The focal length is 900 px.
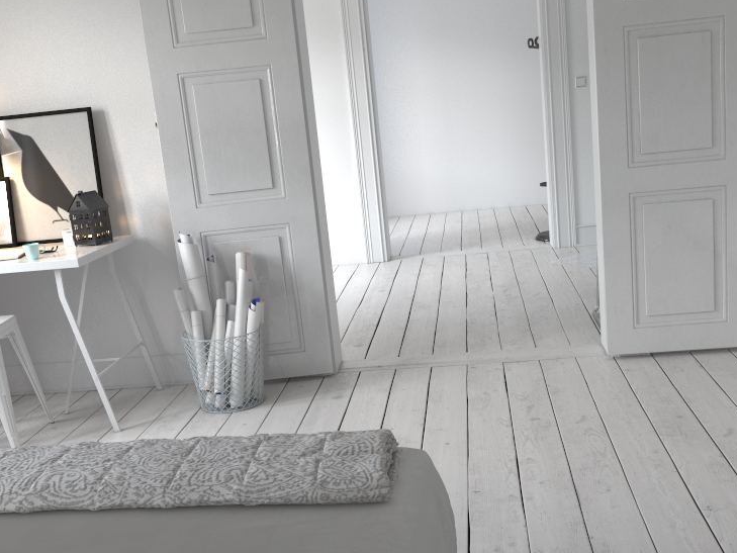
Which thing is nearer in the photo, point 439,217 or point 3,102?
point 3,102

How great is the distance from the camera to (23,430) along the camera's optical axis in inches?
159

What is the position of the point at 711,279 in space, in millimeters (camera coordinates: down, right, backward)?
(14, 1551, -4057)

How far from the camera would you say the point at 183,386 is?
14.6 ft

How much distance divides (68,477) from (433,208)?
27.6ft

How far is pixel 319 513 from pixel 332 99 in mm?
5772

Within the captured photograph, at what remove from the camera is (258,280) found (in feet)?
13.9

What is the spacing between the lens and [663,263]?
4.07 metres

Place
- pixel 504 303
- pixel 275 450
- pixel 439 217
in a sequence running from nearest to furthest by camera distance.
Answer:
pixel 275 450
pixel 504 303
pixel 439 217

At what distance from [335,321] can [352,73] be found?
3171 millimetres

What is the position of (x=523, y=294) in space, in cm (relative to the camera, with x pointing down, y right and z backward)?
(12, 98, -569)

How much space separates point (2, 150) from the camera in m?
4.29

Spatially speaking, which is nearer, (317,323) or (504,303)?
(317,323)

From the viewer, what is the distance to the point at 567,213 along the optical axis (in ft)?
23.4

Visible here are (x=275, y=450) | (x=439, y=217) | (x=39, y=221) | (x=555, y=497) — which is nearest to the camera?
(x=275, y=450)

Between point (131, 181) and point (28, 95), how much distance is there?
0.62 m

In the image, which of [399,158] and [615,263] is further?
[399,158]

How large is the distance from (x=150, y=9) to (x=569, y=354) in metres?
2.50

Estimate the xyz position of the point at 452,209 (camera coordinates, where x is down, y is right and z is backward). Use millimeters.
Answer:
(-740, 933, -9999)

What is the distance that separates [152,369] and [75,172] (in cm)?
102

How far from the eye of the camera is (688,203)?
13.1 feet

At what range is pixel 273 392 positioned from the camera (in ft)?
13.8

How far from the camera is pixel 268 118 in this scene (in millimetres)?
4116
